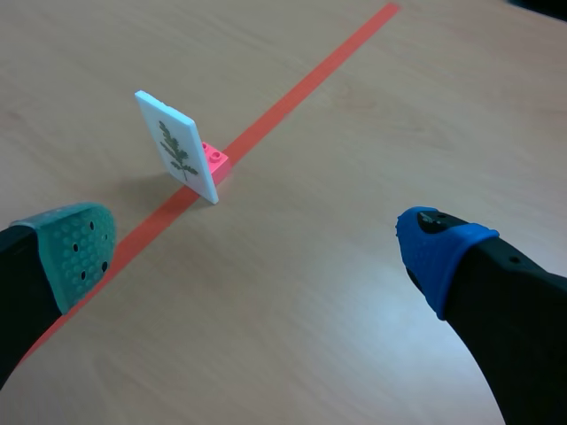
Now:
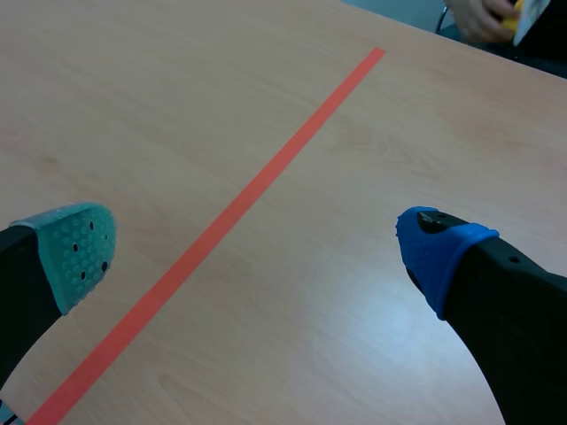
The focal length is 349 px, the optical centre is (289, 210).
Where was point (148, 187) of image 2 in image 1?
[113, 149]
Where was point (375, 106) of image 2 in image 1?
[383, 66]
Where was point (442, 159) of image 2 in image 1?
[459, 128]
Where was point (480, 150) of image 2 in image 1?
[506, 118]
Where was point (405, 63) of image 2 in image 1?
[422, 19]
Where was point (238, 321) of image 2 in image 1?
[198, 306]
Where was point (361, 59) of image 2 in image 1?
[372, 15]
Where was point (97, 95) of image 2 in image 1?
[70, 48]
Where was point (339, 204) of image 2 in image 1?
[331, 175]
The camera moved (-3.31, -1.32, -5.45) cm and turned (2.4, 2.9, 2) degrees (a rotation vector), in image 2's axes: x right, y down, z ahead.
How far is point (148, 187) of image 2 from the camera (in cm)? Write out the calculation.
In image 1: (113, 149)
Lens distortion: small
Without the rotation = (113, 149) rotated by (-2.4, -2.9, -2) degrees = (90, 169)
Shift in x = 90 − 148 = -58 px
Pixels from centre = 90 − 289 = -199 px
Depth = (focal length × move right − pixels from centre × move ahead) ÷ shift = (349 × (-3.31) − (-199) × (-5.45)) ÷ (-58) = (-1155.19 − 1084.55) ÷ (-58) = -2239.74 ÷ (-58) = 38.6 cm
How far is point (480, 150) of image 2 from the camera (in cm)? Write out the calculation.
In image 1: (506, 118)
Lens distortion: small
Without the rotation = (506, 118) rotated by (-2.4, -2.9, -2) degrees = (477, 129)
Shift in y = 129 − 150 = -21 px
Pixels from centre = 129 − 210 = -81 px
Depth = (focal length × move down − pixels from centre × move ahead) ÷ shift = (349 × (-1.32) − (-81) × (-5.45)) ÷ (-21) = (-460.68 − 441.45) ÷ (-21) = -902.13 ÷ (-21) = 43.0 cm
